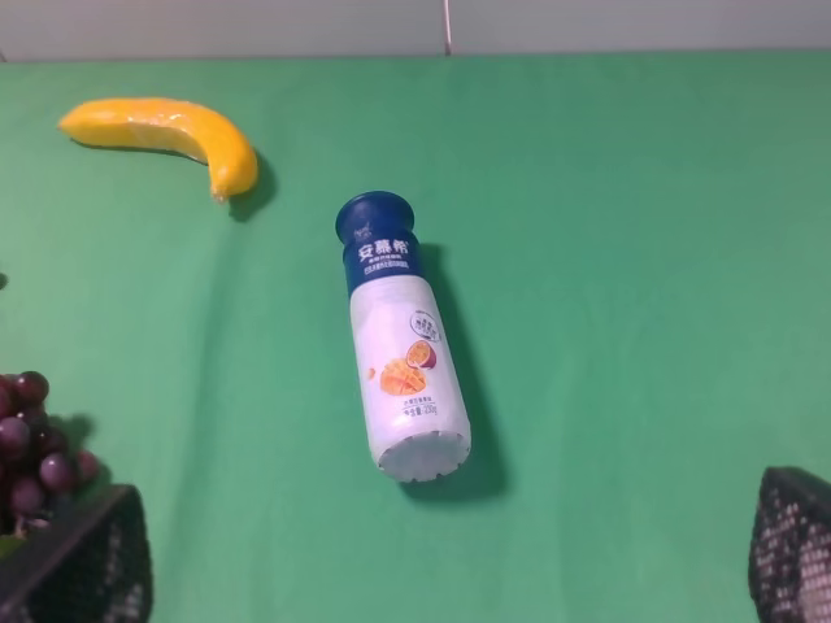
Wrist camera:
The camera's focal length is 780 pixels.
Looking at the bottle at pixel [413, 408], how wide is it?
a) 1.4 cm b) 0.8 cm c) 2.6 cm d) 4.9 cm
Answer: d
